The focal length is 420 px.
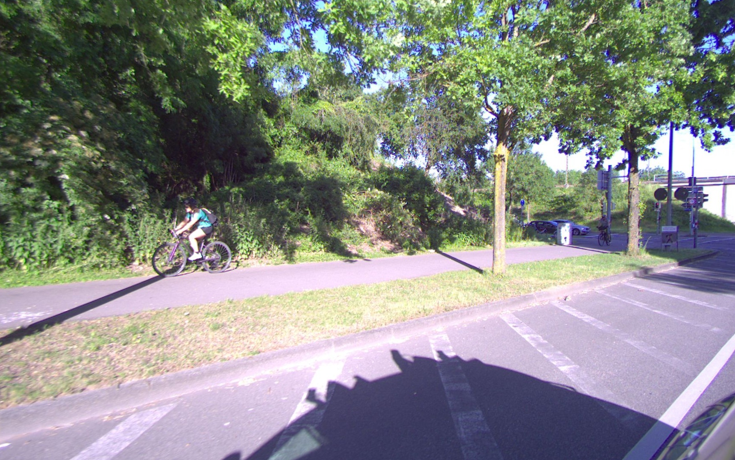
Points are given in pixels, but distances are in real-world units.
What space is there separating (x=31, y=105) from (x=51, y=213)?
9.49 ft

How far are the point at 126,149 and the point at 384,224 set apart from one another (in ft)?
31.5

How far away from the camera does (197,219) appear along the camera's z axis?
9.07m

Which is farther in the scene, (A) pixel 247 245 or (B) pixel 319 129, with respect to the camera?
(B) pixel 319 129

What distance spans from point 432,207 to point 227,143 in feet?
30.3

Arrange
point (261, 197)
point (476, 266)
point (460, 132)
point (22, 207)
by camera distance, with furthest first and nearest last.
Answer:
point (460, 132) > point (261, 197) > point (476, 266) > point (22, 207)

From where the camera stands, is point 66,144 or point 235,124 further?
point 235,124

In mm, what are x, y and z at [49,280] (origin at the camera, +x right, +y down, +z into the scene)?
(-5950, 915, 7782)

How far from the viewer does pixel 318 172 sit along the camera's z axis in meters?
17.2

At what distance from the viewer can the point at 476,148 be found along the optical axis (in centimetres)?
2742

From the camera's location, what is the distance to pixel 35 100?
353 inches

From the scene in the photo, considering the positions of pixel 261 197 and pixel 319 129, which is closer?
pixel 261 197

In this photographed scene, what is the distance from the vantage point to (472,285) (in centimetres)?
889

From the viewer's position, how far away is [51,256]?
8432 millimetres

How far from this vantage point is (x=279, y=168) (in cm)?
1753

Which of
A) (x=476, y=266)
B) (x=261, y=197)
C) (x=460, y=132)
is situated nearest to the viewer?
(x=476, y=266)

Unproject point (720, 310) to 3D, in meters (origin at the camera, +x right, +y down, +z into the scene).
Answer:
(6.01, 1.31, 7.46)

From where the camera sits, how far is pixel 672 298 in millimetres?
8470

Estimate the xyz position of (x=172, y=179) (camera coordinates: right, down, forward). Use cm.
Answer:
(-1096, -272, 2348)

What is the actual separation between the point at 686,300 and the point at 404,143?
22.6 m

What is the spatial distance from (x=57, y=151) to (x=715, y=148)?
56.9 ft

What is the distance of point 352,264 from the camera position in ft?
37.4

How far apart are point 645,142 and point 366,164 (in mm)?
12369
